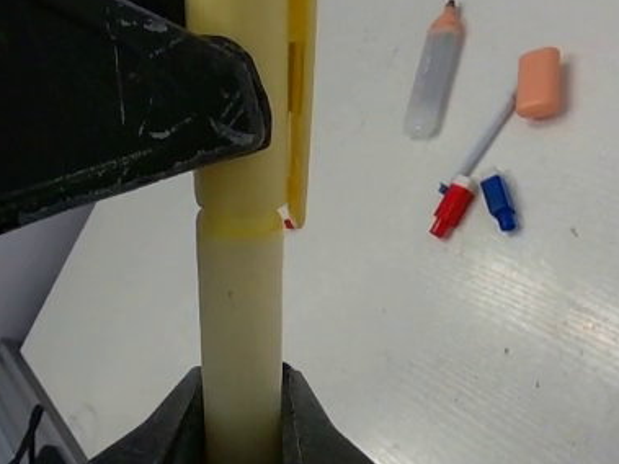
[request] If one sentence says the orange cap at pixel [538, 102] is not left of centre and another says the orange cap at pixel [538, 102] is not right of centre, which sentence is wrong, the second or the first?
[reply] The second.
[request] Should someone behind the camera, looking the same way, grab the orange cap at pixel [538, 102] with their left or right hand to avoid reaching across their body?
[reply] Right.
